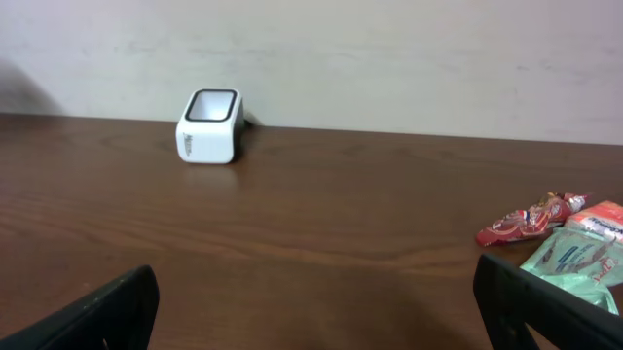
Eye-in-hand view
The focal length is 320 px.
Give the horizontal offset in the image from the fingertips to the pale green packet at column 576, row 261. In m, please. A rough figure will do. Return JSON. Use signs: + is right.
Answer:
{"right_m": 0.24}
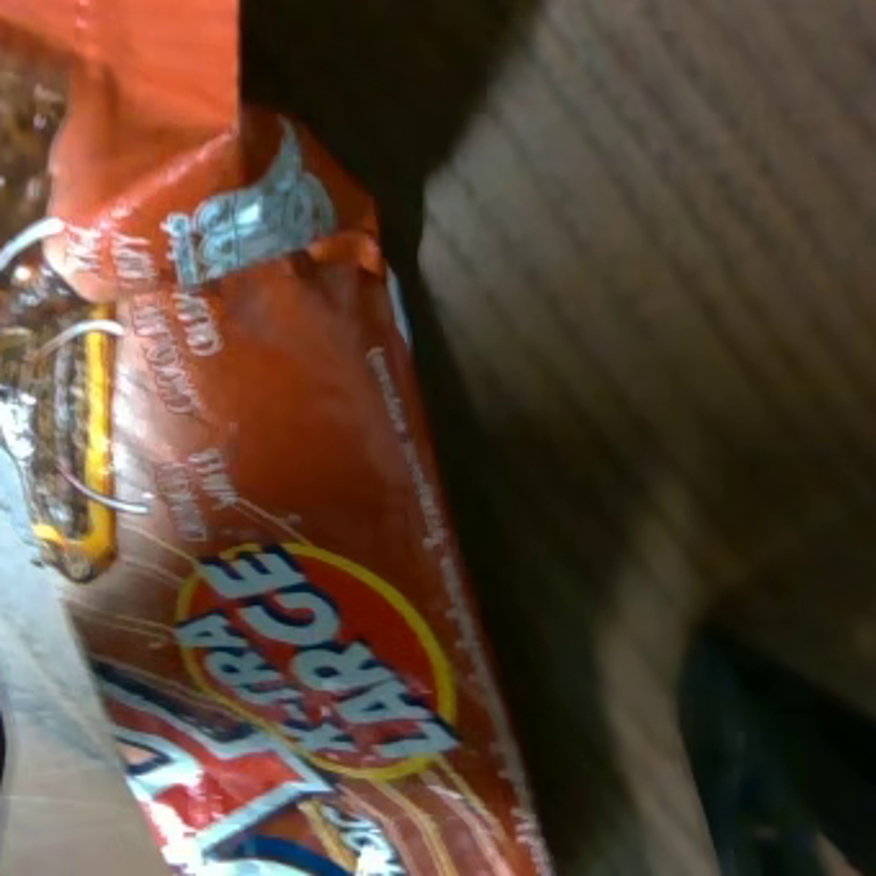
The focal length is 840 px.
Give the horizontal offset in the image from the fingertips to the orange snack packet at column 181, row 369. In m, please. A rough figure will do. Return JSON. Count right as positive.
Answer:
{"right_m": -0.01}
